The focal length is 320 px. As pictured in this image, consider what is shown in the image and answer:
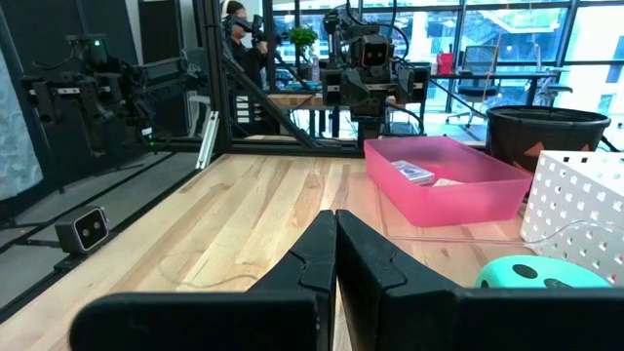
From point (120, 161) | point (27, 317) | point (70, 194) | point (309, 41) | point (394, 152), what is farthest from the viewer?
point (120, 161)

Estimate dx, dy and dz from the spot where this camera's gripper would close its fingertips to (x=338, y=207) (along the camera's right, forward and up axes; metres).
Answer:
(0.036, 0.410, -0.034)

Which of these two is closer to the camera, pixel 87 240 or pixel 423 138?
pixel 87 240

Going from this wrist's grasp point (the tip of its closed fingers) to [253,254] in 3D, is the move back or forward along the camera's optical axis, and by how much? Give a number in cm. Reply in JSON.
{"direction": "forward", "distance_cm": 29.3}

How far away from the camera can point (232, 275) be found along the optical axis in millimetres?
366

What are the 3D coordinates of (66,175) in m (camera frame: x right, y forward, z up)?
(-2.223, 2.882, -0.009)

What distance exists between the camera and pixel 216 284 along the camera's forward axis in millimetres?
352

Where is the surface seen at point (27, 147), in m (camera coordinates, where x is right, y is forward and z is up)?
(-2.282, 2.548, 0.220)

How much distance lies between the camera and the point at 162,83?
2.752 ft

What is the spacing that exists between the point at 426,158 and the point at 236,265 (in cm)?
46.8

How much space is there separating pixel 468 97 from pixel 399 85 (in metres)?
4.180

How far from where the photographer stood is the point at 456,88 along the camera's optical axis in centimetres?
419.1

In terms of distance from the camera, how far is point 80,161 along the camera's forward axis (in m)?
3.015

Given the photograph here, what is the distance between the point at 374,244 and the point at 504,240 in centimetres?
42.6

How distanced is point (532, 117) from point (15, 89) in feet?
10.958

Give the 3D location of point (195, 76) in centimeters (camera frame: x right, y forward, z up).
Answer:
(-33.1, 91.7, 28.4)

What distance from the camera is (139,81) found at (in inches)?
30.55

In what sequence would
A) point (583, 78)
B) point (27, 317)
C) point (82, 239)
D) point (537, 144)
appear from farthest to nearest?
point (583, 78) > point (537, 144) > point (82, 239) > point (27, 317)

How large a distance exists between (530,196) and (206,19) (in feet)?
2.256

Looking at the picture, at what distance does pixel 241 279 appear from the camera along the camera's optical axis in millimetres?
359

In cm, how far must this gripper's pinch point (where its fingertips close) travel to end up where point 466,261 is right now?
33.8

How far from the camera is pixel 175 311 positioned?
0.036 meters

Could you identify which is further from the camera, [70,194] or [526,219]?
[70,194]

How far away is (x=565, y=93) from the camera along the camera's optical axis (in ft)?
13.564

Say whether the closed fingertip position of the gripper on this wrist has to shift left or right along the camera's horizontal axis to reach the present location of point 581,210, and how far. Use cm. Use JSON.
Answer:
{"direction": "right", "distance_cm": 26.1}

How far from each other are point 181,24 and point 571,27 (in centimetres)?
483.1
